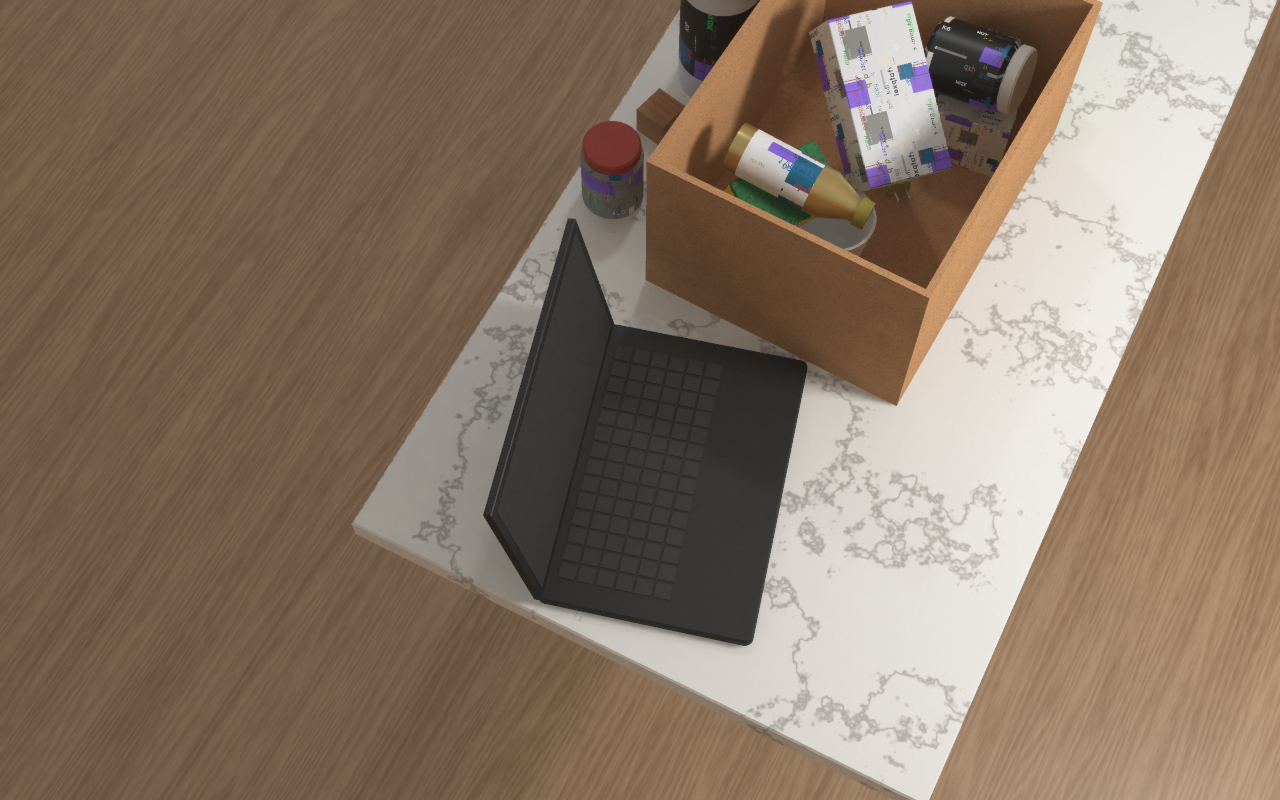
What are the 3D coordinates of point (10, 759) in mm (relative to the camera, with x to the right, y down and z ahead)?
(-821, 469, 2206)

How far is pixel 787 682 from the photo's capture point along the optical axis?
1612 millimetres

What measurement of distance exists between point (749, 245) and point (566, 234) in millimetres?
180

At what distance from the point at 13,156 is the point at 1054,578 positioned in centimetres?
169.7

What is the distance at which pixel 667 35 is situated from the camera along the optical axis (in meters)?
1.963

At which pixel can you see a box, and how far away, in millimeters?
[880, 97], 1712 millimeters

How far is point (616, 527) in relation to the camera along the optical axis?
5.479 feet

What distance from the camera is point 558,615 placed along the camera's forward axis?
1.642 m

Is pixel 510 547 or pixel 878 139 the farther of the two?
pixel 878 139

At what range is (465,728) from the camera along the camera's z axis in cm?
222.6

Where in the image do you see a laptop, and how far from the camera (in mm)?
[642,466], 1701 mm

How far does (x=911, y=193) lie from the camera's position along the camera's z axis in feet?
6.106

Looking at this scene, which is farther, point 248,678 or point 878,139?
point 248,678

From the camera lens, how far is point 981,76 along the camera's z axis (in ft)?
5.720

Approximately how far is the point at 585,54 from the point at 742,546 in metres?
1.290

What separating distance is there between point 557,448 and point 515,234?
3.259ft

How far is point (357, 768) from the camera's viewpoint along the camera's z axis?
7.222ft

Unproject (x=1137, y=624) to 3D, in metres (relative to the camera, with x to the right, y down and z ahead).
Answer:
(0.675, 0.304, 2.292)

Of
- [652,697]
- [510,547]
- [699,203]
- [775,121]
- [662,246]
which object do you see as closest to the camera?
[510,547]
